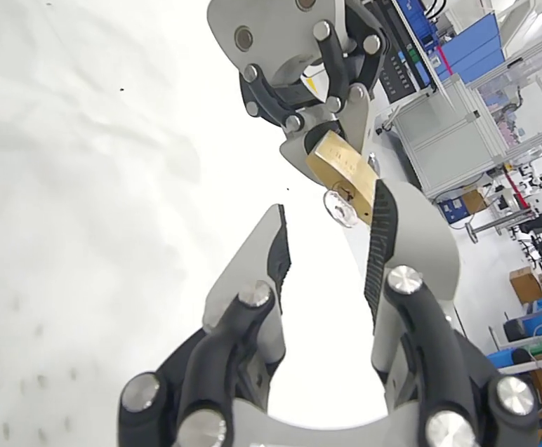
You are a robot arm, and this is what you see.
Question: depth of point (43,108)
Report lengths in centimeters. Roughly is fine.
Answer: Approx. 28 cm

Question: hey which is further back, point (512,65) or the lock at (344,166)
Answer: Point (512,65)

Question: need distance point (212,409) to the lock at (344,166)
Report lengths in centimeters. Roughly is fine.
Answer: Approx. 12 cm

